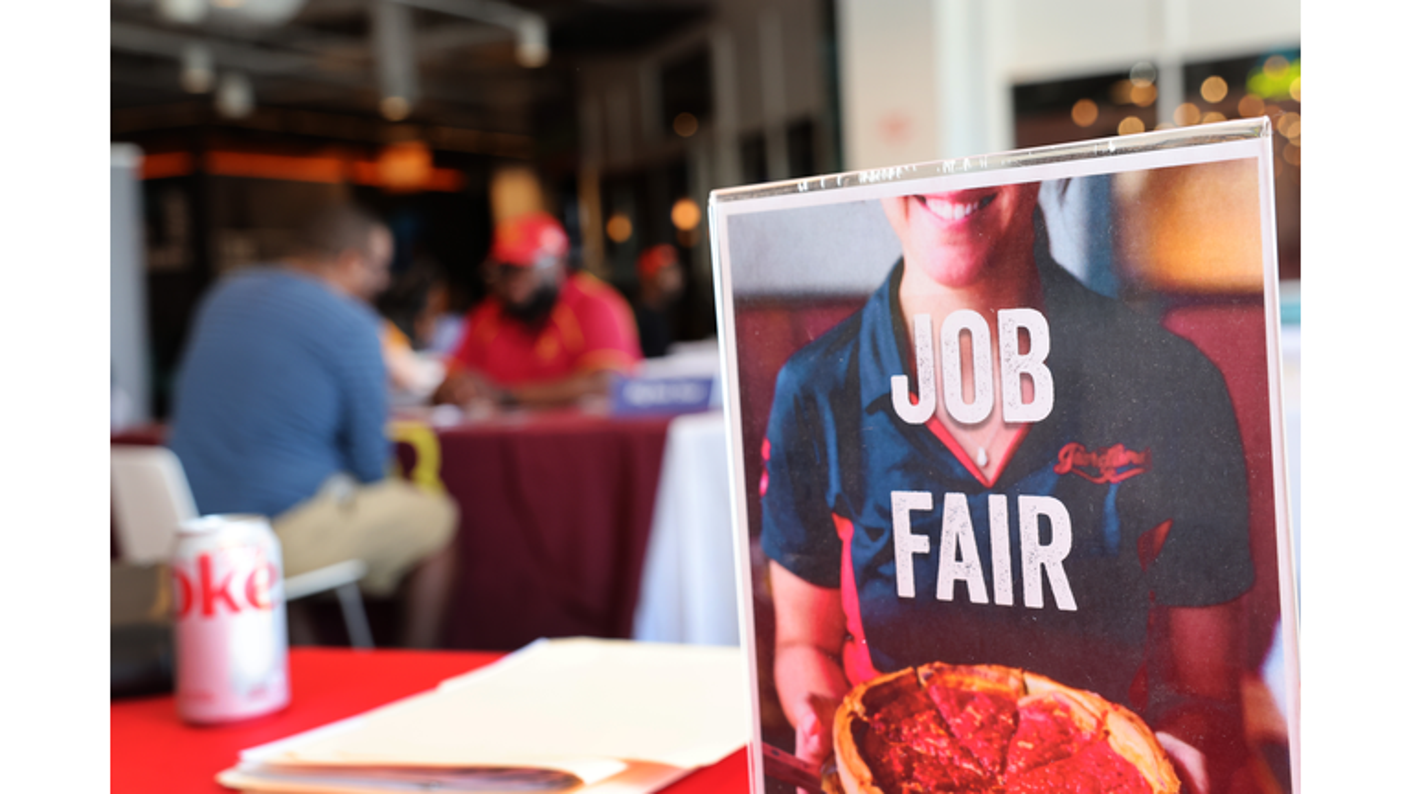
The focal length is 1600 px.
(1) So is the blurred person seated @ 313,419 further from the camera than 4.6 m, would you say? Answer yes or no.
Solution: no
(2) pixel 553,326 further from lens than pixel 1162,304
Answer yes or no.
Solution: yes
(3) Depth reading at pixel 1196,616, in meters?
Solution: 1.62
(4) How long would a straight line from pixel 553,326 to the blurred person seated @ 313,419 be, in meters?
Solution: 1.62
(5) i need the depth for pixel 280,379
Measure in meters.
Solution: 3.61
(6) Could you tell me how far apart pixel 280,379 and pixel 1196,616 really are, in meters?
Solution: 2.48
